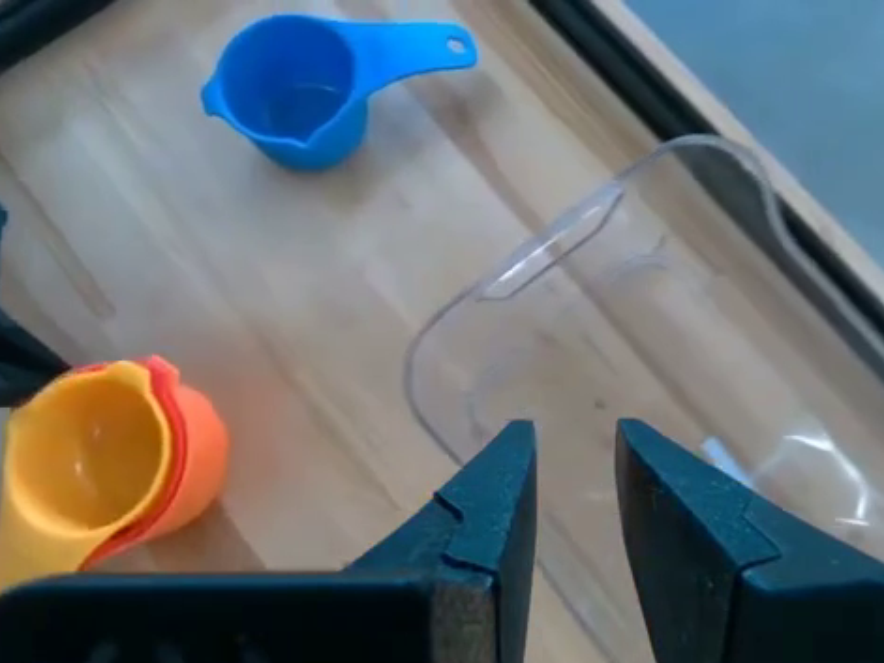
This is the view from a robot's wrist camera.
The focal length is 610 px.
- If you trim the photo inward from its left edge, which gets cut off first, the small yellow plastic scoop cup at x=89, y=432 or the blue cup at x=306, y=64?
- the small yellow plastic scoop cup
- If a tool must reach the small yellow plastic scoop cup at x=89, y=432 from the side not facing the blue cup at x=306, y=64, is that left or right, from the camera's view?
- left
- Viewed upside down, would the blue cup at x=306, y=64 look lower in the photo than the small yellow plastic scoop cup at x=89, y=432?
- yes
